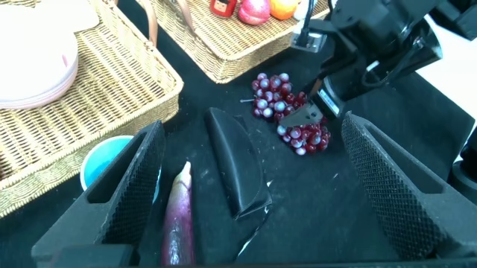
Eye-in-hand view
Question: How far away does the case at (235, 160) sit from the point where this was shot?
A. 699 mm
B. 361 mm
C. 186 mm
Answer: B

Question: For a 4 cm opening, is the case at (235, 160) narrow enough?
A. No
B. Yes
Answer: A

